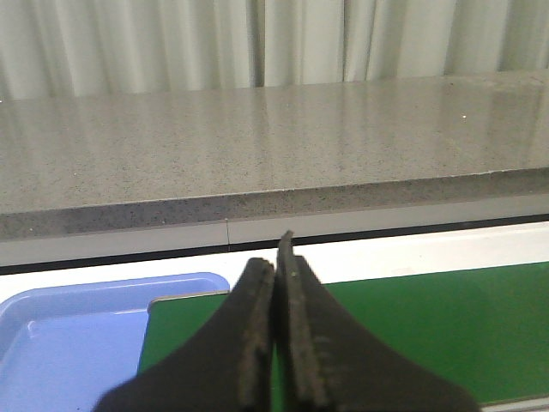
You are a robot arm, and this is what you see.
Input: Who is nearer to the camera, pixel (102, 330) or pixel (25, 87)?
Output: Pixel (102, 330).
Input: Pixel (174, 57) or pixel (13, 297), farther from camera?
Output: Pixel (174, 57).
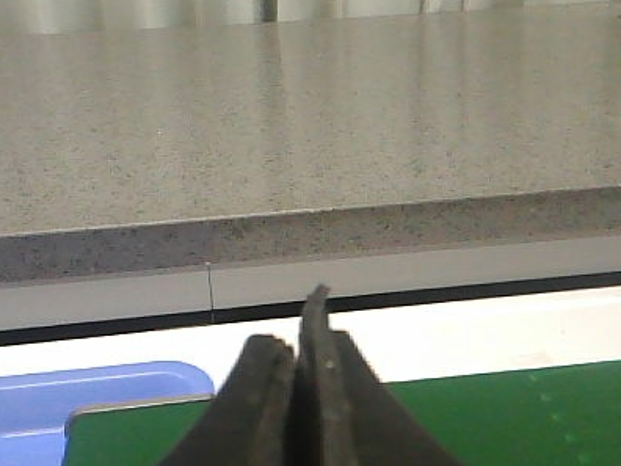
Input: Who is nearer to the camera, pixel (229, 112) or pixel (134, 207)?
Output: Pixel (134, 207).
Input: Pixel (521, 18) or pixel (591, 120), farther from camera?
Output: Pixel (521, 18).
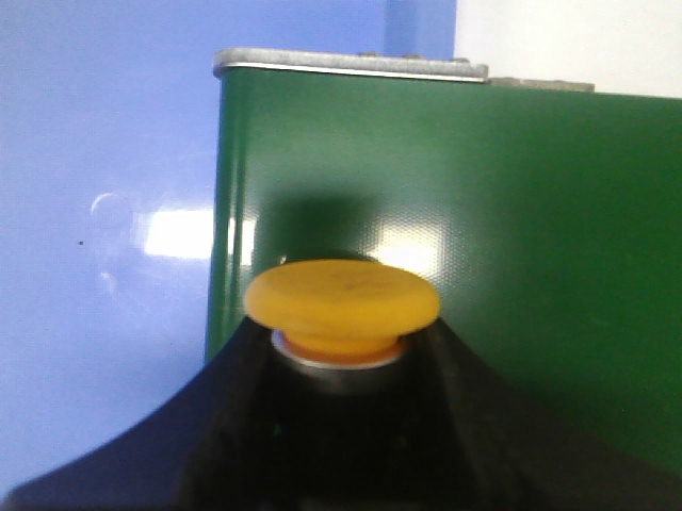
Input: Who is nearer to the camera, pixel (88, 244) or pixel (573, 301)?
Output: Pixel (573, 301).
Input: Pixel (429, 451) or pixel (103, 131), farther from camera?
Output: Pixel (103, 131).
